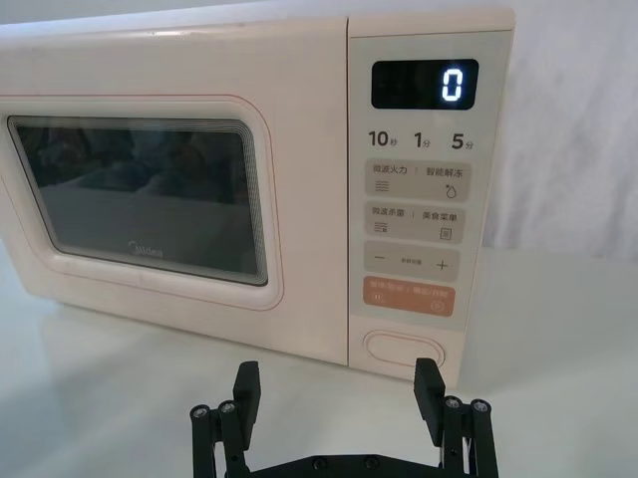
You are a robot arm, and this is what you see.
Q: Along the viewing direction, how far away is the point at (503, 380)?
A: It's roughly 30.5 centimetres from the lens.
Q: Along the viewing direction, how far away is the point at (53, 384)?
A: It's roughly 31.7 centimetres from the lens.
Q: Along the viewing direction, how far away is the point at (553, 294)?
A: It's roughly 40.3 centimetres from the lens.
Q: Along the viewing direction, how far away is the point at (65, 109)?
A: It's roughly 28.0 centimetres from the lens.
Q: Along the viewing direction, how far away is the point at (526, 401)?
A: It's roughly 28.8 centimetres from the lens.
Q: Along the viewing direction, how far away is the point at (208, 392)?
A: It's roughly 30.5 centimetres from the lens.
